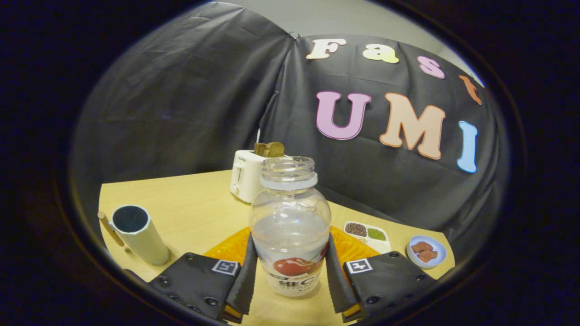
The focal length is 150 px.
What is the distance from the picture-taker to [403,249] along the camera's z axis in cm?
30.1

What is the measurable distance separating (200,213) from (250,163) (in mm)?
227

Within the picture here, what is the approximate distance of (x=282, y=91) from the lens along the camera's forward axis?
0.96 metres

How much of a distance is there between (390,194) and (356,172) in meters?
0.23

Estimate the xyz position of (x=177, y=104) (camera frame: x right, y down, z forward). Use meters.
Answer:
(-0.641, -0.408, 0.555)

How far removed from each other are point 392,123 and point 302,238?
0.76 meters

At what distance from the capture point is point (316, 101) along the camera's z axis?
0.83 metres

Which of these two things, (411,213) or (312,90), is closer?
(411,213)

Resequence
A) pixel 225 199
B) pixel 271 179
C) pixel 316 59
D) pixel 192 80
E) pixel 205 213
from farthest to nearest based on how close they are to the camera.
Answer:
pixel 316 59 → pixel 192 80 → pixel 225 199 → pixel 205 213 → pixel 271 179

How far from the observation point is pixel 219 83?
0.69 meters

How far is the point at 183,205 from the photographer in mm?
342

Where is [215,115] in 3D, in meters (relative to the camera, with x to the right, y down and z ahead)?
(-0.486, -0.384, 0.777)

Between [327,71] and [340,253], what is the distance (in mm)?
1050

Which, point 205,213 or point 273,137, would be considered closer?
point 205,213

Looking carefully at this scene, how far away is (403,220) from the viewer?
22.53 inches

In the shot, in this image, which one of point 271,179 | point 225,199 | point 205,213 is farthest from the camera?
point 225,199

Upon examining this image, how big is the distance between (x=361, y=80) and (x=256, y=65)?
73.0 cm

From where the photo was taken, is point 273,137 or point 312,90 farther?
point 273,137

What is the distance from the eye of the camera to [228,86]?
743 mm

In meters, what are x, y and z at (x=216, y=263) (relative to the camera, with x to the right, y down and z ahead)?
(-0.047, 0.067, 0.064)

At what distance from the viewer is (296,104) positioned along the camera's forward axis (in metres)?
0.93

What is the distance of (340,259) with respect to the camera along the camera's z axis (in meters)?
0.08

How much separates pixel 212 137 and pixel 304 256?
3.127 ft
